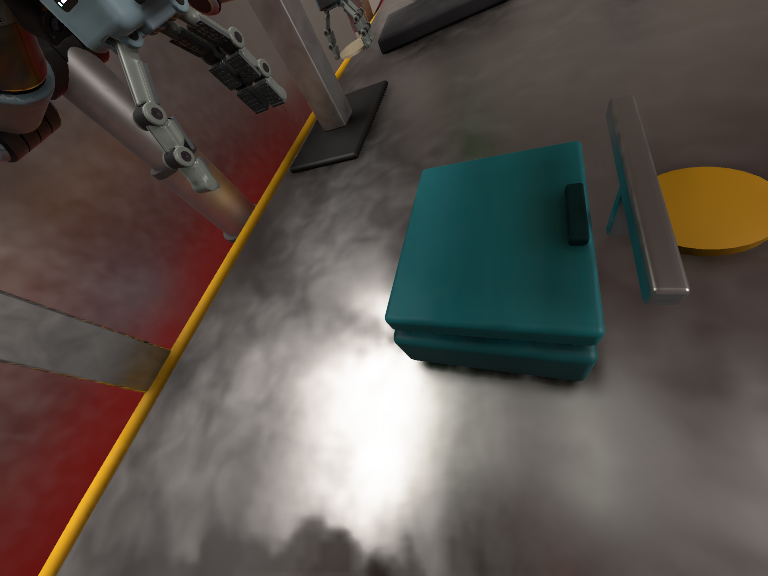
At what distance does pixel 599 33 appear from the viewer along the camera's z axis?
0.477m

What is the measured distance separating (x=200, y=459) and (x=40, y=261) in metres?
1.351

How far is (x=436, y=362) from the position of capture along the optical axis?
28.8 centimetres

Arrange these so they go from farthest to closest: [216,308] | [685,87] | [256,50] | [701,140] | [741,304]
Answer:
[256,50] > [216,308] > [685,87] > [701,140] > [741,304]

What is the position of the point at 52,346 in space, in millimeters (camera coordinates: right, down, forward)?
(-465, 82, 399)

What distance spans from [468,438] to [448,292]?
13.2cm

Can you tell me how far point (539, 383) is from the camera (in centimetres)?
25.3

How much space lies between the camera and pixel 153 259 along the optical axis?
1.416 m

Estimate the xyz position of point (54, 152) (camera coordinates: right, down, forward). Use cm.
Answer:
(-129.7, -53.3, 111.7)

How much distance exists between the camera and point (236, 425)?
14.02 inches

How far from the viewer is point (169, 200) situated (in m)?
1.478

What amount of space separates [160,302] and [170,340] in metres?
0.206

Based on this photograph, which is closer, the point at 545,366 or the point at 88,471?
the point at 545,366

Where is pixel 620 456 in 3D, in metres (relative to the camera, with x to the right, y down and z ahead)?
(0.174, 0.124, 0.209)

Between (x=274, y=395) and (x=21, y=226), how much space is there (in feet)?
4.685

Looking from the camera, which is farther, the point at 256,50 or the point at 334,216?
the point at 256,50

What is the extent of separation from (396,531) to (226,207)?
790 millimetres

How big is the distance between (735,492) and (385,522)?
242 millimetres

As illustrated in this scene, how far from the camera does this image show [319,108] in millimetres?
612

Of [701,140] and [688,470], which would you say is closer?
[688,470]

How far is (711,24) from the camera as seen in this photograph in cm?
39.1

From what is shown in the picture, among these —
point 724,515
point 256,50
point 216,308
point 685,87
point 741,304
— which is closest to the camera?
point 724,515

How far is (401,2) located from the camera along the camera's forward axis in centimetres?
101.4
